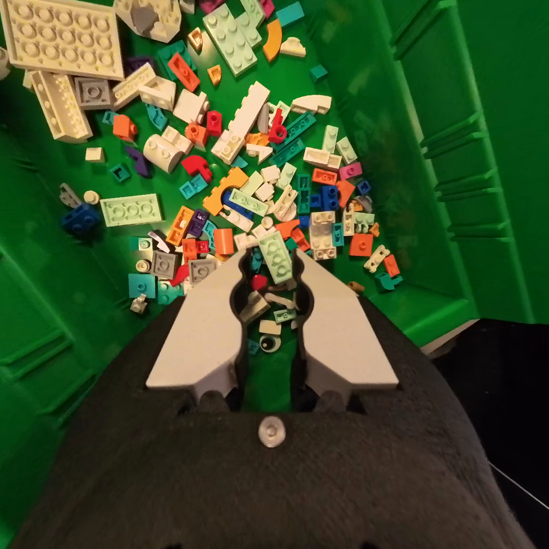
Q1. What's the extra depth of point x=77, y=243 beyond point x=426, y=391 (m)?
A1. Roughly 0.075 meters farther from the camera.

Q2. How far back from the lens is point x=365, y=383 (m)?
A2. Maybe 0.064 meters.

Q3. How far is point x=242, y=171 located from point x=426, y=391 (m)?
A3. About 0.146 meters apart.

